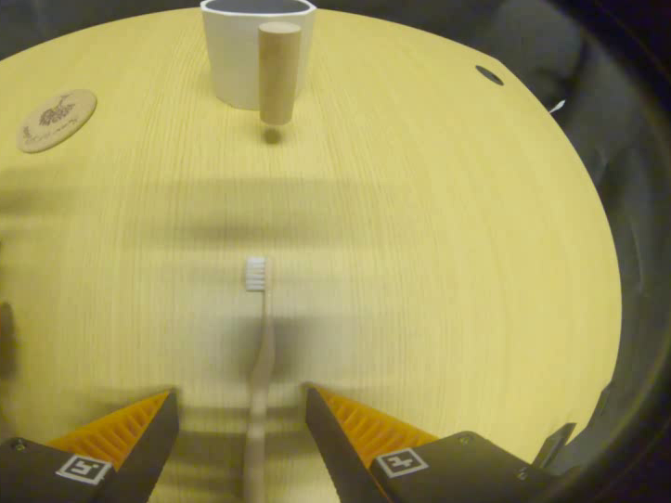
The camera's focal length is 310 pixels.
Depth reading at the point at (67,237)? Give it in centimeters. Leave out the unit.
13.8

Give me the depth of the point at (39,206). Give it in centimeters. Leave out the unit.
13.6

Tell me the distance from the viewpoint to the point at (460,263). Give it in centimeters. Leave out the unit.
20.9

